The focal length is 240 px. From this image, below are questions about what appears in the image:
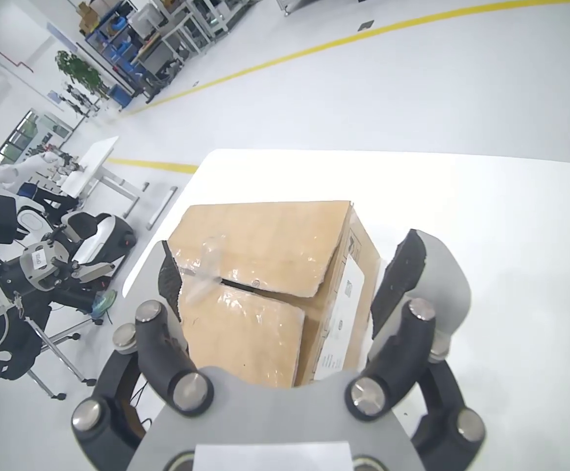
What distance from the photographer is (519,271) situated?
0.273 m

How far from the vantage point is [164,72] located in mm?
4516

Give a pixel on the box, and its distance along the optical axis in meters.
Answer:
(253,277), 0.268 meters

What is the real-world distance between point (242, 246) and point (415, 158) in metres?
0.341

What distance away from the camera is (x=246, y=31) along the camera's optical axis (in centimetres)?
345.1

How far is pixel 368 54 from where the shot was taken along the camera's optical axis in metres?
1.654

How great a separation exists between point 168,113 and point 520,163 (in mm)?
4165

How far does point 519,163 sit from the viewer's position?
1.036 feet

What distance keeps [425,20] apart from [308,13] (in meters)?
1.667

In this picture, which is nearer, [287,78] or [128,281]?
[128,281]

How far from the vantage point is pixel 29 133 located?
4.917 meters

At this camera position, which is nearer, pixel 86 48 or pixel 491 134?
pixel 491 134

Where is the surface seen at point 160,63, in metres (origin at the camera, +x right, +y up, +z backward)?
(-2.462, 3.371, -4.423)

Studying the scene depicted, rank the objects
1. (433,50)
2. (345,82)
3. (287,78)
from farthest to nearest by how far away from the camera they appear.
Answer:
(287,78)
(345,82)
(433,50)

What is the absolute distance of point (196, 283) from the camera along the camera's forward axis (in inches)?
12.60

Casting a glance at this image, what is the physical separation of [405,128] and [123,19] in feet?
20.400

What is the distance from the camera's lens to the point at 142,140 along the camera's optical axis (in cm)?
354.1

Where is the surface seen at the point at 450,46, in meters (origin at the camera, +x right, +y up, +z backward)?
(0.980, 1.119, -1.290)
